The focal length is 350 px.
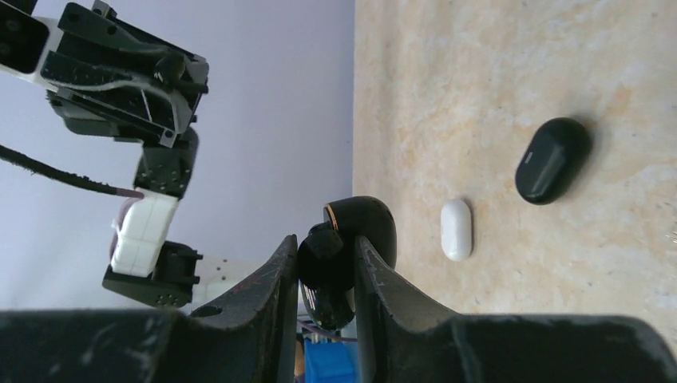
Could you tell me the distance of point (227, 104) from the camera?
839 millimetres

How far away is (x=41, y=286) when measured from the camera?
85.6 centimetres

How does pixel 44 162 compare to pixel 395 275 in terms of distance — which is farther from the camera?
pixel 44 162

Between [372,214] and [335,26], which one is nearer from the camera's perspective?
[372,214]

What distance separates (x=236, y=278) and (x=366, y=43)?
53.5 cm

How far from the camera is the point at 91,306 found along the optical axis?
2.916 feet

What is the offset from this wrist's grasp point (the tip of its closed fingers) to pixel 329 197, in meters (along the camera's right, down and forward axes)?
(-0.022, -0.011, 0.789)

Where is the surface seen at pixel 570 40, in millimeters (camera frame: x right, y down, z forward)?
(164, -109, 241)

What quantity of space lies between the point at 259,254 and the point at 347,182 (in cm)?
31.0

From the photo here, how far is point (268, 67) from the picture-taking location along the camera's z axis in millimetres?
838

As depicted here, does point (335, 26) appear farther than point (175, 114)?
Yes

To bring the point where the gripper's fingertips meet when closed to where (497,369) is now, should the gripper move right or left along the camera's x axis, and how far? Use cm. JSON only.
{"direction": "right", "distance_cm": 1.8}

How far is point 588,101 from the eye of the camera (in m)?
0.229

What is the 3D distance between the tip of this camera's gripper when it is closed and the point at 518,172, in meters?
0.188

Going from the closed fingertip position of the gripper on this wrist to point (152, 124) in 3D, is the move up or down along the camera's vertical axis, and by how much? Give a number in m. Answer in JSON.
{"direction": "up", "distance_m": 0.077}

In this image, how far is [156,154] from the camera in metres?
0.372

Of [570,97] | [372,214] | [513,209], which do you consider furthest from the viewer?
[513,209]

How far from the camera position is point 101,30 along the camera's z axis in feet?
0.797

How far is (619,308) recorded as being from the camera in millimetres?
213

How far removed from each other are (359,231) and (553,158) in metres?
0.166

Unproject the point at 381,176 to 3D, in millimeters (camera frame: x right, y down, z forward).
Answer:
(81, -33, 664)

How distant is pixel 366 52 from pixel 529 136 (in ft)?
1.690

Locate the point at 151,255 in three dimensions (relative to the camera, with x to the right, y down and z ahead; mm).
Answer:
(-261, 86, 477)

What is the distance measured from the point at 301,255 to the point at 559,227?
0.710 ft

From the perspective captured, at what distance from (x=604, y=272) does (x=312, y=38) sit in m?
0.791

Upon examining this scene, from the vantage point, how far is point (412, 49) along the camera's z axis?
501 millimetres

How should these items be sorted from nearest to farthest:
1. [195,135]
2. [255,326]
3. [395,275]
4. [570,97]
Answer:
[255,326]
[395,275]
[570,97]
[195,135]
